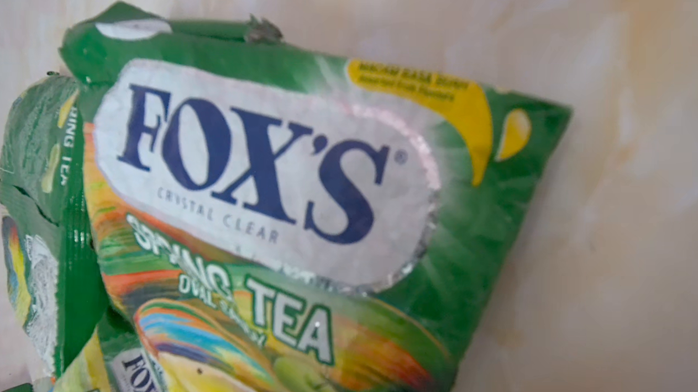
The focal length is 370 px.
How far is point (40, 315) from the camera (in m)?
0.16
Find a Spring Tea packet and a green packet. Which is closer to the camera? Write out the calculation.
Spring Tea packet: pixel (309, 191), depth ≈ 7.4 cm
Green packet: pixel (58, 299), depth ≈ 14.0 cm
Comparison: 7.4 < 14.0
Closer to the camera: Spring Tea packet
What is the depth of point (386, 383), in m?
0.08
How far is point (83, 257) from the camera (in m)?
0.13
